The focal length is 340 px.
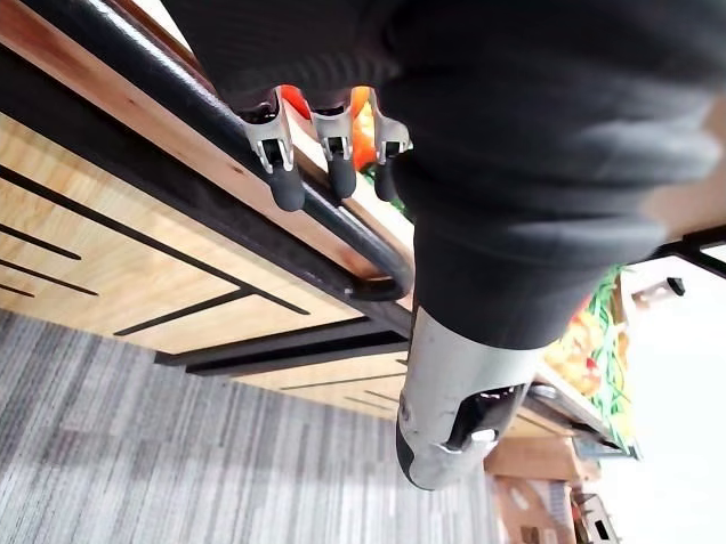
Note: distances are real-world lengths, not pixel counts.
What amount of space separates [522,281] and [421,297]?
2.6cm

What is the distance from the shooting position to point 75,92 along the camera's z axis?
0.489 ft

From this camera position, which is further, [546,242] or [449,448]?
[449,448]

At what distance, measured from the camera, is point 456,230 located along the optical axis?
0.067 meters

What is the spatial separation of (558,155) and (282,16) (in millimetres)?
54

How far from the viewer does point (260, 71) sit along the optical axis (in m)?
0.078

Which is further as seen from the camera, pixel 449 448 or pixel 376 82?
pixel 449 448

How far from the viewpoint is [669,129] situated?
0.050 meters

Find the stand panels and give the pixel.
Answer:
(88, 238)

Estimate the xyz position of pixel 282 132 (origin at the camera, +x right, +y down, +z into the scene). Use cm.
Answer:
(-3.1, -5.3, 13.4)

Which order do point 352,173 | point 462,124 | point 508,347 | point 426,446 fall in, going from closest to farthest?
point 462,124, point 508,347, point 426,446, point 352,173

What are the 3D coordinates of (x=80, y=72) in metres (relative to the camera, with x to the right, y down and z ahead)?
(-0.110, -0.078, 0.139)

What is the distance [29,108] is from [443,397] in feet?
0.662

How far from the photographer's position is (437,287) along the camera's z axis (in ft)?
0.263

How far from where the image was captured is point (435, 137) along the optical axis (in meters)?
0.060

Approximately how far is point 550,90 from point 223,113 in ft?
0.452

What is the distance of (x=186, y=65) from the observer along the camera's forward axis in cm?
13.8

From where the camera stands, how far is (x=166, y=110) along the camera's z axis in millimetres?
145

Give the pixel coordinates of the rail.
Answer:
[338,220]
